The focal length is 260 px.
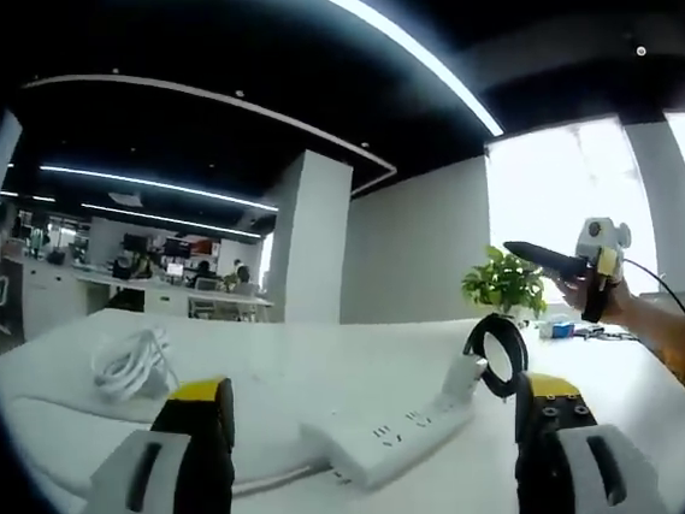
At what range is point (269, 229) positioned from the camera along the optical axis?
4.895 metres

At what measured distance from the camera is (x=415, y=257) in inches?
114.99

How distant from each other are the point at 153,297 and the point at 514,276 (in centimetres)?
236.7

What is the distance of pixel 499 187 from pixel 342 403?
2676 millimetres

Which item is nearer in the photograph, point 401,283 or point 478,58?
point 478,58

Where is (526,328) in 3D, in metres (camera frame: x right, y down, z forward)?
(0.931, 0.364, 1.014)

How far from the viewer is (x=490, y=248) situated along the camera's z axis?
3.110 feet

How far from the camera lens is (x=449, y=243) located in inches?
101.66

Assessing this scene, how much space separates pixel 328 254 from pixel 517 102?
267.8cm

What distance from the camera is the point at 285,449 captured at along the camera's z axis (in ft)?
0.552

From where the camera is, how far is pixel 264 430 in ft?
0.642

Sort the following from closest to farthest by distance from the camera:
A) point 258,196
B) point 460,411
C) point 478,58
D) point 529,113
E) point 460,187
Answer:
1. point 460,411
2. point 478,58
3. point 529,113
4. point 460,187
5. point 258,196

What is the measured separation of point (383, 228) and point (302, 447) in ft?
11.111

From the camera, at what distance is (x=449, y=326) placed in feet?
3.878

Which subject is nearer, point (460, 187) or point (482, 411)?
point (482, 411)

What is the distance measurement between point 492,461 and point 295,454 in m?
0.167

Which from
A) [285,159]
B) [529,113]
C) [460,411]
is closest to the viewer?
[460,411]

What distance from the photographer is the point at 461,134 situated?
2398 mm

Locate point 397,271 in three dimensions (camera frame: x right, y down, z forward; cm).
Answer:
(68.5, 17.9, 310.4)

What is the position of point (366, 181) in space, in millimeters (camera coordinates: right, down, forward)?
(341, -1120, 3638)

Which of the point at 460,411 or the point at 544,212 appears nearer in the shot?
the point at 460,411

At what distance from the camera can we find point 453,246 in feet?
8.321

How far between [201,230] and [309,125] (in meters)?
3.505
